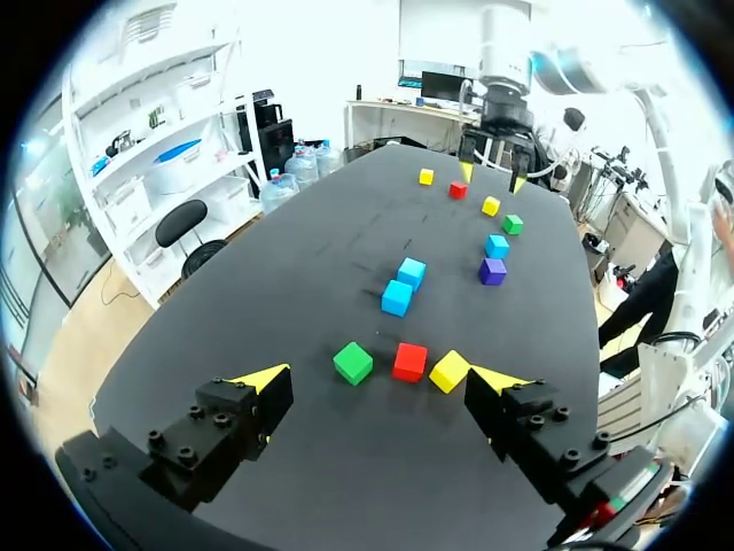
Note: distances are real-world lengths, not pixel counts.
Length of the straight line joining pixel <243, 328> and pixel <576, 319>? About 51.0cm.
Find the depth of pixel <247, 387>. About 7.2cm.
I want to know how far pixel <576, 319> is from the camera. Pixel <576, 319> sits about 29.9cm away.
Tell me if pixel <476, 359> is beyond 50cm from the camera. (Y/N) N.
